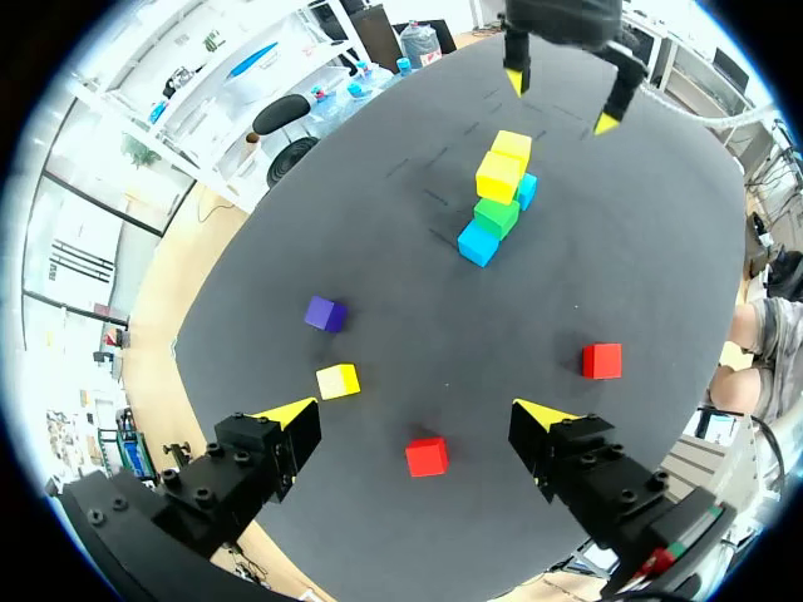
the small purple plastic cube at [324, 315] physical width ... 4.3cm.
